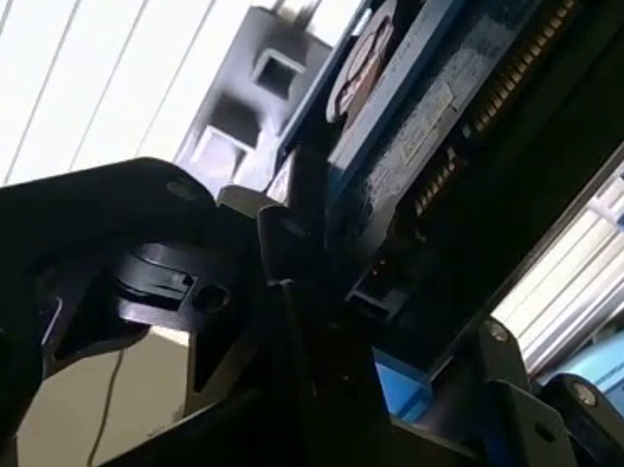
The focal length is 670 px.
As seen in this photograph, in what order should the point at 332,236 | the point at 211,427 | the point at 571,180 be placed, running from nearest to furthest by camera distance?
the point at 211,427, the point at 571,180, the point at 332,236

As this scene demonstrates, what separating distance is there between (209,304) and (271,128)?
15.88 inches

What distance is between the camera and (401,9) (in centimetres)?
16.0

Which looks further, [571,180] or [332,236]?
[332,236]

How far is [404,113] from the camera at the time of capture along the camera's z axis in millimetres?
125

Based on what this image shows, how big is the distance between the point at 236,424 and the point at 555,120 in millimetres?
63

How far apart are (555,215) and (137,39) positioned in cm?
43.1

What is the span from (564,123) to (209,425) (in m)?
0.07

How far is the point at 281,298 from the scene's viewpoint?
0.10 m

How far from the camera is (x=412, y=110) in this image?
12.1cm

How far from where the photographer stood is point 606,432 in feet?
0.35

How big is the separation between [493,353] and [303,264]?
38mm

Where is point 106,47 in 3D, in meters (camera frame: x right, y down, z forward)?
(-0.146, -0.133, 0.483)

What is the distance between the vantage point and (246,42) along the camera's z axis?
0.47 meters

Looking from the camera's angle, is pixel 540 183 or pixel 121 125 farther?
pixel 121 125

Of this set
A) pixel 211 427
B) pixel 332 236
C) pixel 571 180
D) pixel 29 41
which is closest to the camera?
pixel 211 427

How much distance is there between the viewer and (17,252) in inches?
3.30

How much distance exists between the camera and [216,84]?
1.612 ft

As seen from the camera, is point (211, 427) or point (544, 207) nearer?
point (211, 427)

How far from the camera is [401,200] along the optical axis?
0.359ft

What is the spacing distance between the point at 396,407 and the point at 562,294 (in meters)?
0.51

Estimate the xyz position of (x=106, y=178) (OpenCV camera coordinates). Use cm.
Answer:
(-3.2, -0.8, 10.5)

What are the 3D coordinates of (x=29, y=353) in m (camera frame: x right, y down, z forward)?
(-0.030, 0.013, 0.072)
